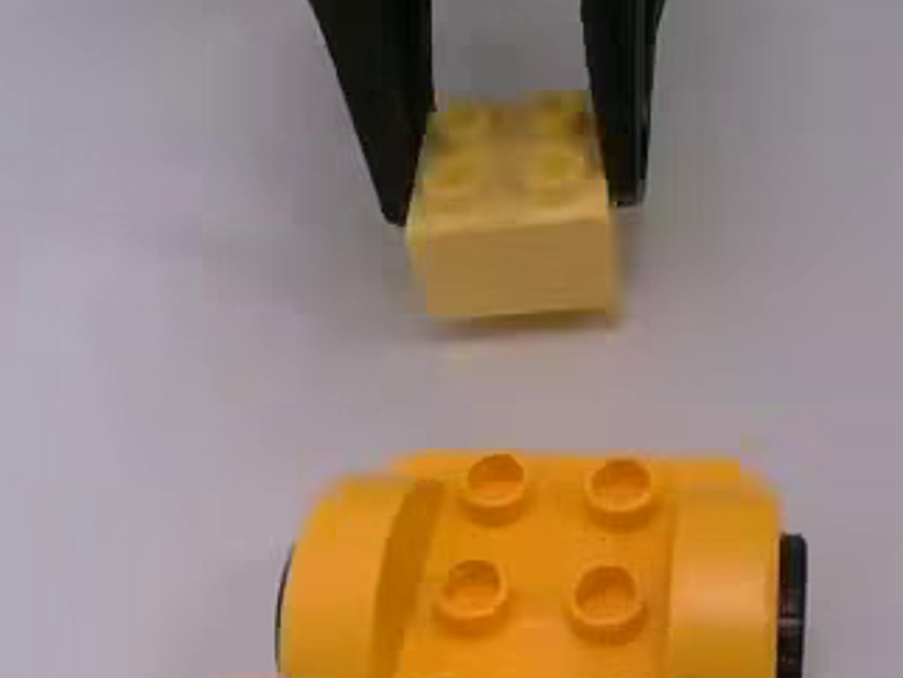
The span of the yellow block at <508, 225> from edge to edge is 1.2 inches.
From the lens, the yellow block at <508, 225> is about 6.7 inches away.
